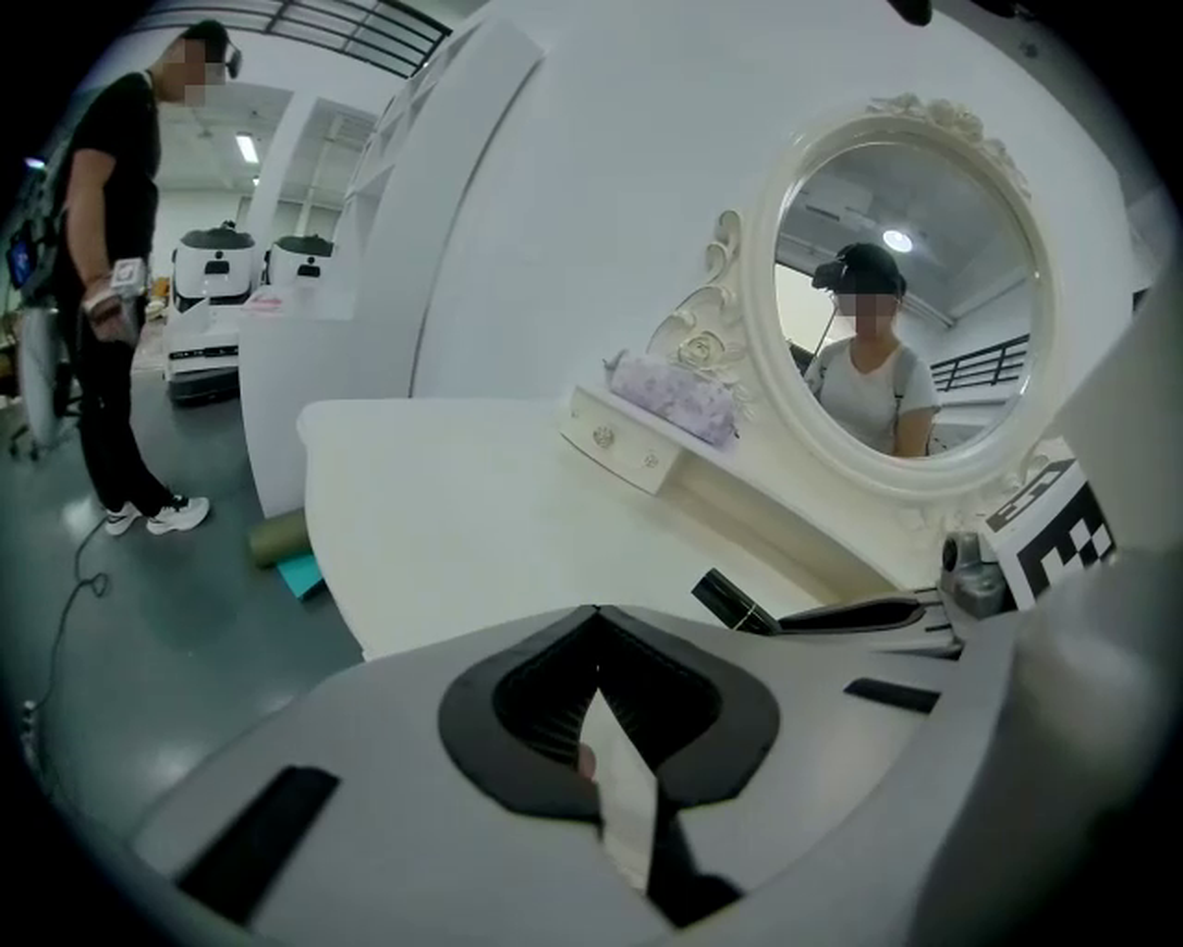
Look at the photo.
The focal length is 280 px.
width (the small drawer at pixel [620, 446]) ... 6 cm.
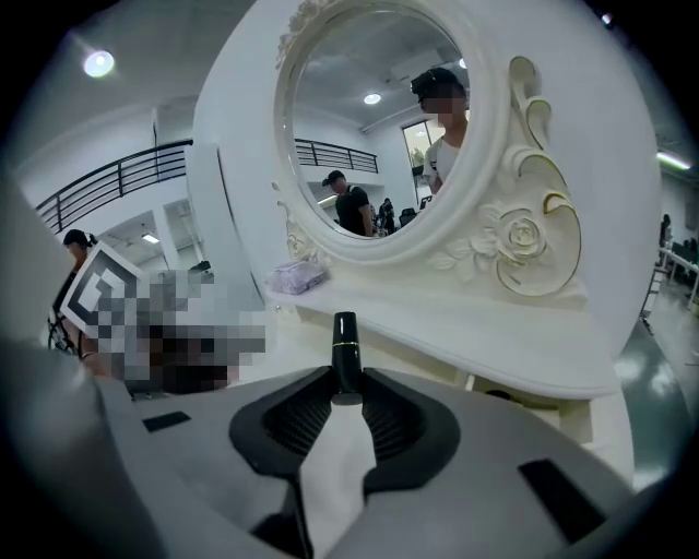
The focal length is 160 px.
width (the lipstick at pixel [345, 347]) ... 2 cm.
